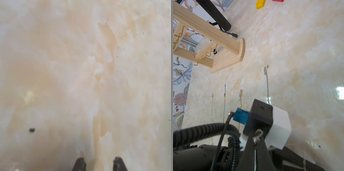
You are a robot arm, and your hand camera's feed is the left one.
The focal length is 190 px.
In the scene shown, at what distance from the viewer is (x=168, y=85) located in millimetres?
192

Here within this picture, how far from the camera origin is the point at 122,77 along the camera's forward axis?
0.472 ft

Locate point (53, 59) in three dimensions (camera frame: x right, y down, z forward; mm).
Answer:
(-17, -14, 106)

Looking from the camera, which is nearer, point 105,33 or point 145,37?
point 105,33

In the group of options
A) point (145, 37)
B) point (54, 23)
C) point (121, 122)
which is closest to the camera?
point (54, 23)

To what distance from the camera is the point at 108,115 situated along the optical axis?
0.13 metres

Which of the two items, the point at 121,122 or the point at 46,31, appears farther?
the point at 121,122

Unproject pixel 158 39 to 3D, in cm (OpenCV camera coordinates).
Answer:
(8.0, -4.8, 19.5)

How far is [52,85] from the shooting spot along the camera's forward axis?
0.10 m

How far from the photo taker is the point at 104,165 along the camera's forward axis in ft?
0.39

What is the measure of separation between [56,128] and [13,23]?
0.05 m

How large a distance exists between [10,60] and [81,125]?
0.05 metres

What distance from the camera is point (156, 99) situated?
17.2cm

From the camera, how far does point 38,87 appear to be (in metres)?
0.10

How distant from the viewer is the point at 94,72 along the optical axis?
4.93 inches

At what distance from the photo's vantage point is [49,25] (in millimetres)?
107

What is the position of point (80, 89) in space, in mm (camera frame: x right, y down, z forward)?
(-3, 1, 115)

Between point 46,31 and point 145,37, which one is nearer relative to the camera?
point 46,31

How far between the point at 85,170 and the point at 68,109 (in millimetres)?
31

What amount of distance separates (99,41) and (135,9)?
68 millimetres

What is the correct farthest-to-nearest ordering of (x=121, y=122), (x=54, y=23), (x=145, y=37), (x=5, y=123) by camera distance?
(x=145, y=37) → (x=121, y=122) → (x=54, y=23) → (x=5, y=123)

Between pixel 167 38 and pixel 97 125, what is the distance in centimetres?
14.9

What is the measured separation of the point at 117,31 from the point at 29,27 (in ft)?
0.25
